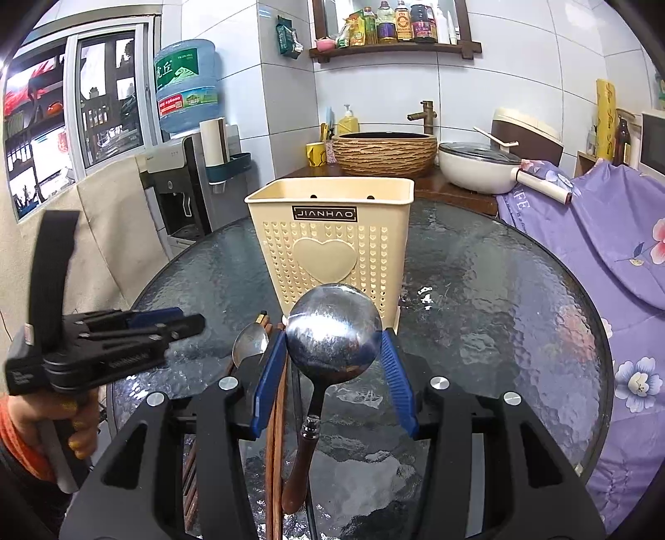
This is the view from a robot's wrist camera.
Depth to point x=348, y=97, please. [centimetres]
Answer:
It's 100.5 cm away.
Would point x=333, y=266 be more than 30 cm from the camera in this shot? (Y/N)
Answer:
N.
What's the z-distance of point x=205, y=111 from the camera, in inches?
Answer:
The depth is 29.4 in.
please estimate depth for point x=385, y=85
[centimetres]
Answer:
Depth: 90.9 cm.
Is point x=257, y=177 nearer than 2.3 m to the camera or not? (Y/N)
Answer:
Y.
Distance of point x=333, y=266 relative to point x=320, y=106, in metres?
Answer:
approx 1.172 m
